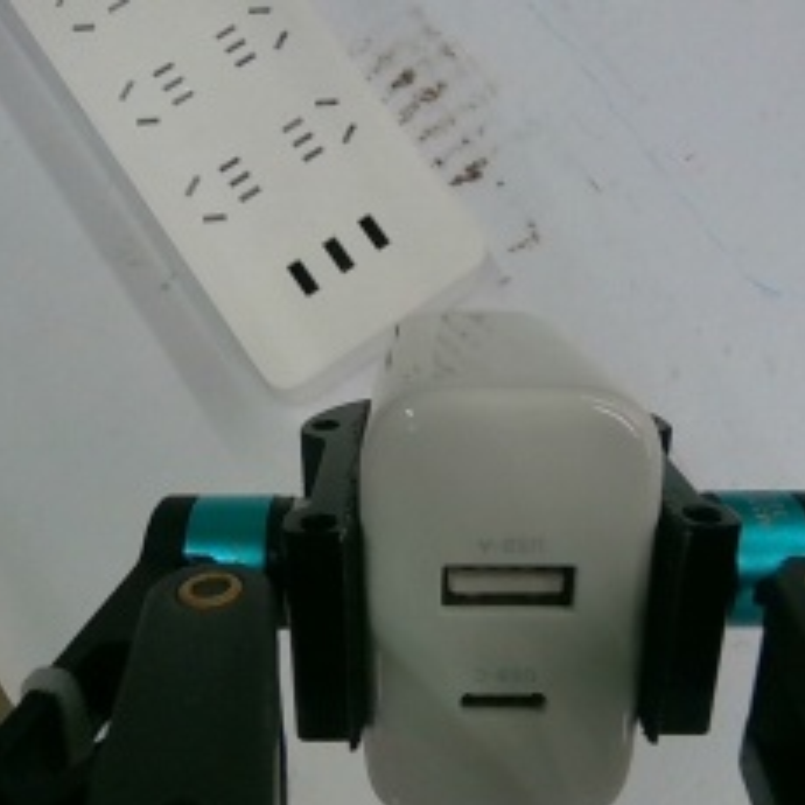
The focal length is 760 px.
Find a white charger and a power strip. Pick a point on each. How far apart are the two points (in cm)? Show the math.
White charger: pixel (509, 481), depth: about 7.5 cm
Power strip: pixel (320, 229), depth: about 25.1 cm
Gap in the image plane: about 7.8 cm
Depth gap = 25.1 - 7.5 = 17.6 cm
Distance = sqrt(gap in the image plane^2 + depth gap^2) = sqrt(7.8^2 + 17.6^2) = 19.3 cm
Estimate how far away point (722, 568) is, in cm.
7.7
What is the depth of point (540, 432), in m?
0.073
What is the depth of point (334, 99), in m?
0.258
